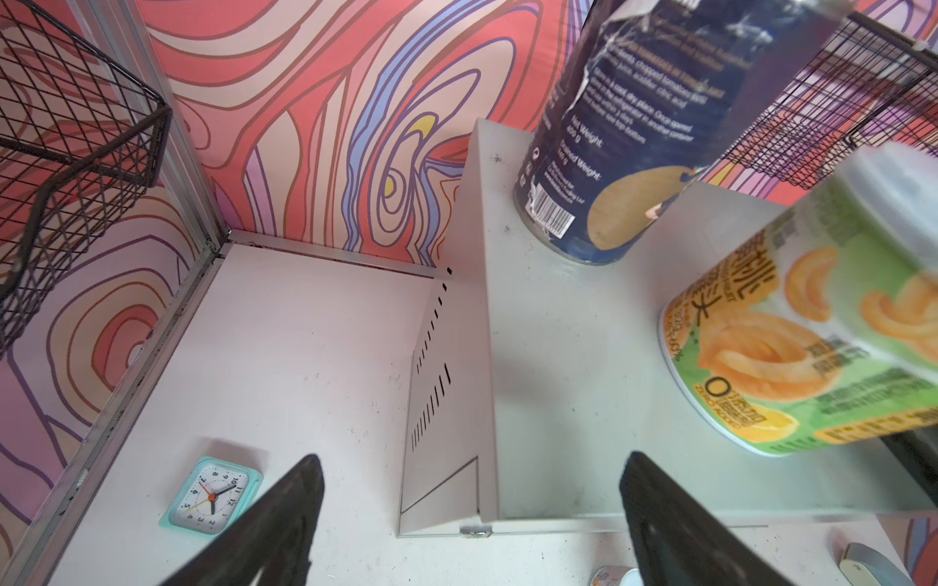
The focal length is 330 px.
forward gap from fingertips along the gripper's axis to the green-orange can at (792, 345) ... 2 cm
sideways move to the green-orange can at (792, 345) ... 10 cm right
